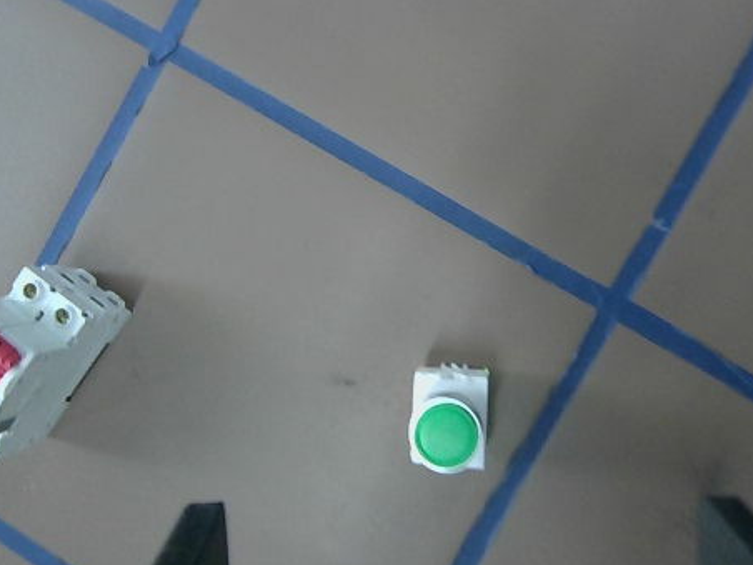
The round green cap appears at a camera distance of 31.1 cm.
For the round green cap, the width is 2.5 cm.
